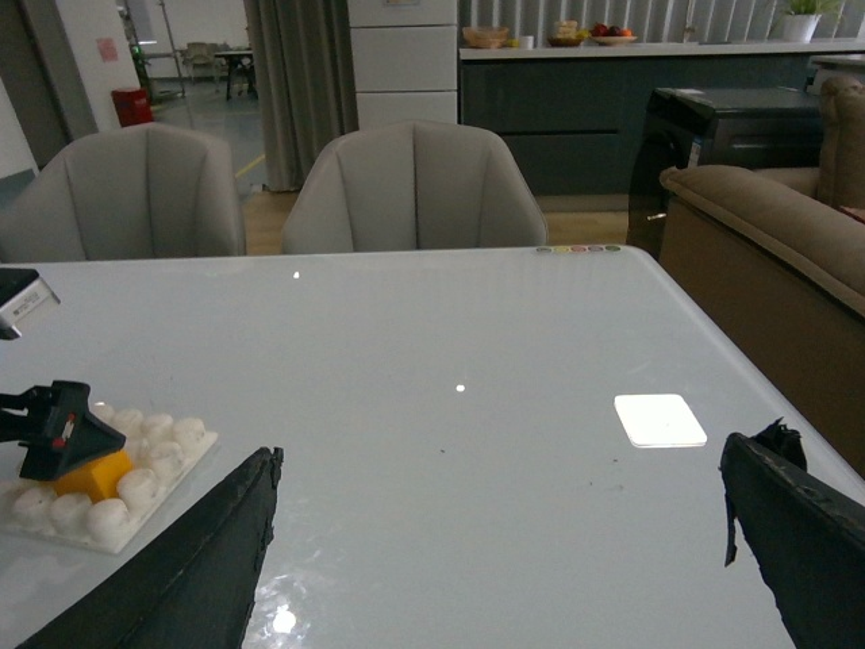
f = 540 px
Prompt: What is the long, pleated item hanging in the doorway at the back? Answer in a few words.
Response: A curtain.

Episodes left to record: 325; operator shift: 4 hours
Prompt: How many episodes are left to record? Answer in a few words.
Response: 325 episodes

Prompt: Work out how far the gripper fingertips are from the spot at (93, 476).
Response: Roughly 0.394 m.

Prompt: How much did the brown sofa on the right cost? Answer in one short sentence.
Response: The photo can't show what the sofa cost.

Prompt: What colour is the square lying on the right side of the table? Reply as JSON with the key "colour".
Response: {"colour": "white"}

